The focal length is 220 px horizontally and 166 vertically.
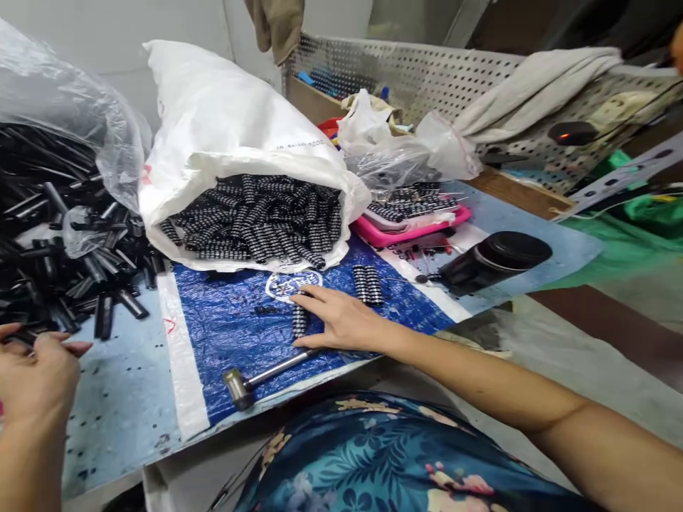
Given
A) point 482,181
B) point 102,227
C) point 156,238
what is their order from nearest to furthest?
1. point 156,238
2. point 102,227
3. point 482,181

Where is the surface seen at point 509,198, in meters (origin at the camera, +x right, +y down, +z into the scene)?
(0.286, -0.136, 0.483)

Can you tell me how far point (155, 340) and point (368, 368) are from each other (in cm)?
38.1

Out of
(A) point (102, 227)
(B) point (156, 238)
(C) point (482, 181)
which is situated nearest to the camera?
(B) point (156, 238)

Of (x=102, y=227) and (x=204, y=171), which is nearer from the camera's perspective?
(x=204, y=171)

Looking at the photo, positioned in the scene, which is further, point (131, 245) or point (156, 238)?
point (131, 245)

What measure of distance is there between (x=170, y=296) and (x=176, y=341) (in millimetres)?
108

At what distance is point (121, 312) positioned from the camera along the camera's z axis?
0.315 m

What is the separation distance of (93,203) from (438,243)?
723mm

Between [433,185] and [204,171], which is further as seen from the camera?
[433,185]

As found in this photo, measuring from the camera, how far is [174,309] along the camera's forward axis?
33.2 centimetres

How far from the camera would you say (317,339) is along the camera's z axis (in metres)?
0.317

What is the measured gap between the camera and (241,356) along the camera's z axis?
317mm

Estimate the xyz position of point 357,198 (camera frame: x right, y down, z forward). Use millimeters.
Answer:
(20, -119, 366)

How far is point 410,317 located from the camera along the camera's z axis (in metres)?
0.423

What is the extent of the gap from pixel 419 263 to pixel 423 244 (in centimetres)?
7.6

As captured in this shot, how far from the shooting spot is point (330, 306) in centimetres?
32.1

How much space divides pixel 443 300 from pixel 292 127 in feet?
1.689

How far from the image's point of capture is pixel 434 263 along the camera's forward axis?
527 mm

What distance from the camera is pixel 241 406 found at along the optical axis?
0.264m

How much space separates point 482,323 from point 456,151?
49.3 cm

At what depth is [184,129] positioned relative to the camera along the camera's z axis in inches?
14.22

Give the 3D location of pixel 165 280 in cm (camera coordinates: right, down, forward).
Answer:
(-34.4, 6.4, 36.6)
